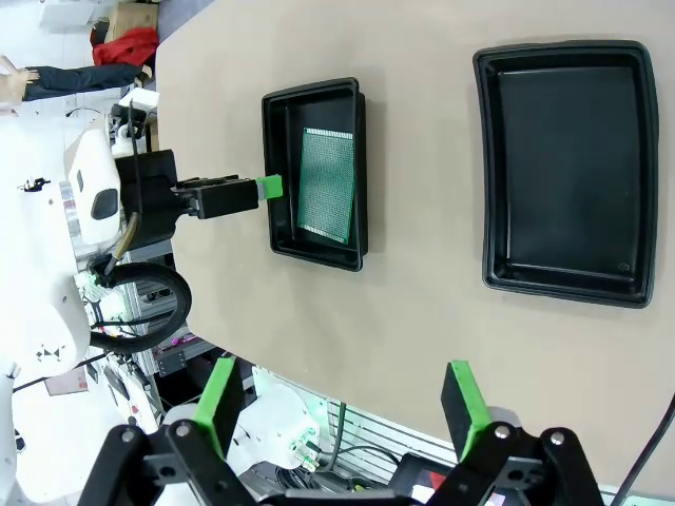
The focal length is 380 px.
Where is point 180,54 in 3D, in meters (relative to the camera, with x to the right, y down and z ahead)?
(-0.273, -0.364, 0.550)

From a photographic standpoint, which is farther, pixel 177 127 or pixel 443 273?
pixel 177 127

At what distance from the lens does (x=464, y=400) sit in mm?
110

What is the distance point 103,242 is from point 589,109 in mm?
405

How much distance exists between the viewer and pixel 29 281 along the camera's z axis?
0.751ft

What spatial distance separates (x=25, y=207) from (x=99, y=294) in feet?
6.145

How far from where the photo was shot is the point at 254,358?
0.603 m

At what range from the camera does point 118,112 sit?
28.3 cm

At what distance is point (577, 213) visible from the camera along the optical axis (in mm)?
253

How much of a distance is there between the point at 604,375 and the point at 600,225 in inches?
5.22

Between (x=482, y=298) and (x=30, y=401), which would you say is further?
(x=30, y=401)

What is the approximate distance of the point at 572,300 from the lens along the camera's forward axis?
272 mm

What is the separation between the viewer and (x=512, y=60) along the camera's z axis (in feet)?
0.779

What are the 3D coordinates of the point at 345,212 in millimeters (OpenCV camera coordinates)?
(9, -54, 404)

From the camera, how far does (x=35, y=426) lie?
200.9 cm

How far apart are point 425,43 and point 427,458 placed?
0.624 meters

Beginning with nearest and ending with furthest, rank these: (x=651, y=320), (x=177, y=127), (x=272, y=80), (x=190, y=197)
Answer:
(x=651, y=320)
(x=190, y=197)
(x=272, y=80)
(x=177, y=127)

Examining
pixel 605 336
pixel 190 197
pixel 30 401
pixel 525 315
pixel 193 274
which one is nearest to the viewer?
pixel 605 336

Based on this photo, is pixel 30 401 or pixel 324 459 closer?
pixel 324 459

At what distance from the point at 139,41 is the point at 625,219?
281.9 centimetres

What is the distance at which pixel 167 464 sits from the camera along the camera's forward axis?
8.8 cm

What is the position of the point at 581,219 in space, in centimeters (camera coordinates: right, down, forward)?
(19.2, -3.4, 25.2)

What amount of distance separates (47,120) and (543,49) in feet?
10.742
